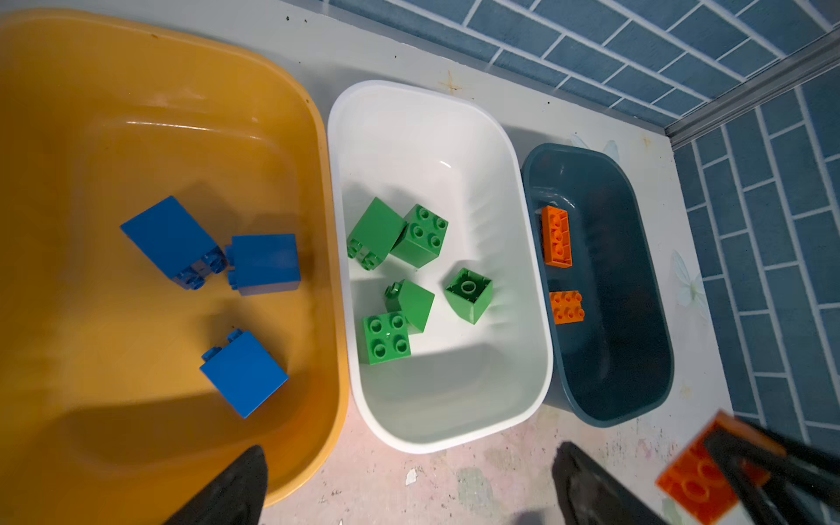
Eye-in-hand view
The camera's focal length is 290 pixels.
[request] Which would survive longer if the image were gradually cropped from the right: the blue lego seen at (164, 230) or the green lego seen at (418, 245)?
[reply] The blue lego
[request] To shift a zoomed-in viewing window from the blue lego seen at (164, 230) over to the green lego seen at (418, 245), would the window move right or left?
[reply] Right
